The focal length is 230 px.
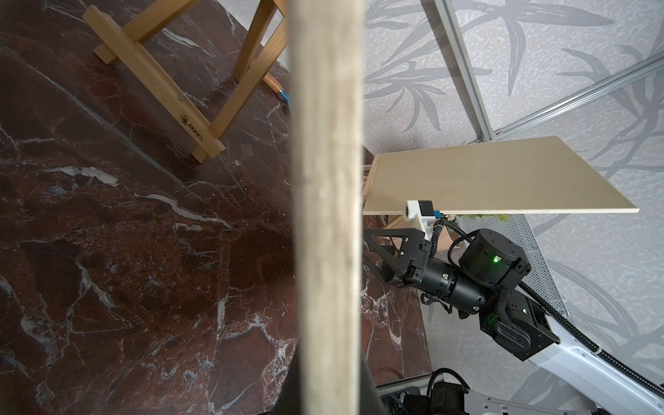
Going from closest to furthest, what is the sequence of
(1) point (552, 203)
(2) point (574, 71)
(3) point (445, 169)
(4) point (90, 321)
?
(4) point (90, 321), (1) point (552, 203), (3) point (445, 169), (2) point (574, 71)

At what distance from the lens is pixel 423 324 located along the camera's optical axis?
789 mm

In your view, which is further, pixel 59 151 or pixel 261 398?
pixel 261 398

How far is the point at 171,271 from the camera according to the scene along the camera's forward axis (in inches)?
11.24

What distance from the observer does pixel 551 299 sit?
0.634 m

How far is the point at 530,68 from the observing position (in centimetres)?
70.5

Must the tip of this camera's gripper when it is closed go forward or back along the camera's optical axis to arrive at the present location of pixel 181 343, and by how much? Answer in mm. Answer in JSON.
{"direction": "forward", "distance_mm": 175}

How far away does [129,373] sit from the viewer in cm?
23.1

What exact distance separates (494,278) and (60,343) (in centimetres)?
49.2

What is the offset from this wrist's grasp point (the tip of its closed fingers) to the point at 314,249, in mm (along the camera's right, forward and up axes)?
(-4, -41, 41)

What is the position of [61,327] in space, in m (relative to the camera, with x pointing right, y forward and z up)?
(-0.242, 0.208, -0.102)

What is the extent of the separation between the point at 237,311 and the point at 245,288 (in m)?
0.030

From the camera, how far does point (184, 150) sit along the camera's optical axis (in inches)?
13.70

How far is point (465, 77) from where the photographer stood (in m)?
0.687

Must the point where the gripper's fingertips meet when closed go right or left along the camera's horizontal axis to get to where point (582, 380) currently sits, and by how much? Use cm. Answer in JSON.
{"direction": "right", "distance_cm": 35.1}

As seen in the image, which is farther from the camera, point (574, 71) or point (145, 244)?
point (574, 71)

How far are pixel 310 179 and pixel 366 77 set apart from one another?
0.770 m

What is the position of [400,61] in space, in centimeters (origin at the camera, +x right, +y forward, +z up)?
(20.7, 68.2, 39.7)

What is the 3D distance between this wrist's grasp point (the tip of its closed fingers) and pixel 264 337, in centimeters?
30.1

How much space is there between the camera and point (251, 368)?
0.319m

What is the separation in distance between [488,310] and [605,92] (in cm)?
89.1

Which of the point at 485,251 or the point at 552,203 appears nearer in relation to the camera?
the point at 485,251

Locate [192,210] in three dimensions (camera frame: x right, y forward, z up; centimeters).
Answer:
(-19.5, 32.8, -0.5)

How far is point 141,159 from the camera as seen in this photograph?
30.0 cm

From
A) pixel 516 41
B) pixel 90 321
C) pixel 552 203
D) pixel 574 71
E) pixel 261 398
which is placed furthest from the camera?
pixel 574 71

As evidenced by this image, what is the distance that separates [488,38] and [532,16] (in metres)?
0.100

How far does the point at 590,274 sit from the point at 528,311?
1.690ft
